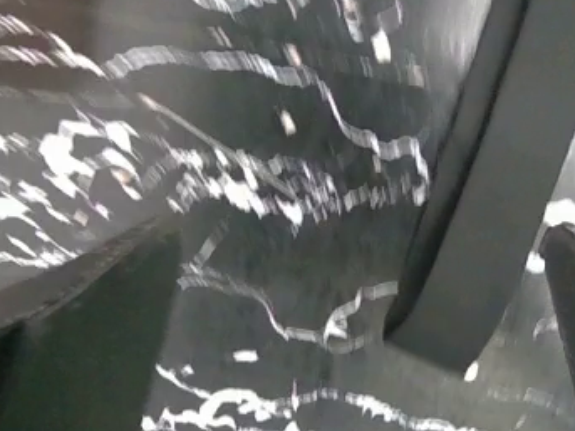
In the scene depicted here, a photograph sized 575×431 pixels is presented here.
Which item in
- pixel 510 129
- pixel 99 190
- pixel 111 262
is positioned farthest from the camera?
pixel 99 190

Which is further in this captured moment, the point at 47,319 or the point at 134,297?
the point at 134,297

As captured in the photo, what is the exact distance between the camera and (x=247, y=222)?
0.925 ft

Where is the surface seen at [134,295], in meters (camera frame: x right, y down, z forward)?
(-0.028, 0.015, 0.128)

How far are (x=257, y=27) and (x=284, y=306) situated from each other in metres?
0.117

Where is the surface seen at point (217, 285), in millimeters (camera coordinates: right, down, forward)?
(-29, 30, 291)

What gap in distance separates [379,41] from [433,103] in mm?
33

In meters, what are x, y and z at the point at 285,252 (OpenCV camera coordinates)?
(0.000, 0.015, 0.280)

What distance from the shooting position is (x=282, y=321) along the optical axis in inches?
11.28

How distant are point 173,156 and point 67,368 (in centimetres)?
19.0

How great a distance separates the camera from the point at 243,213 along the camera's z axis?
28.2cm

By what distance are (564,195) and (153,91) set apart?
0.572 feet

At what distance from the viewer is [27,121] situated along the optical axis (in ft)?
0.980

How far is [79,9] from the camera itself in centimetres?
28.2

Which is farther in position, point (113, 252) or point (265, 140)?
point (265, 140)

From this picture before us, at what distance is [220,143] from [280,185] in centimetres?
3.1

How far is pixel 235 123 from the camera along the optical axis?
0.902ft

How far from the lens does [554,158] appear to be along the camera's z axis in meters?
0.244

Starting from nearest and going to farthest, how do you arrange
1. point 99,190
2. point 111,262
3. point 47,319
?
point 47,319
point 111,262
point 99,190

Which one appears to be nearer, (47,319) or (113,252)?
(47,319)

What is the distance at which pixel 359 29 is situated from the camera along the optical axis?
0.254 m

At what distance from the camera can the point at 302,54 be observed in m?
0.262

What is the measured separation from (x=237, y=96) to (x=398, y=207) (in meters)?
0.081
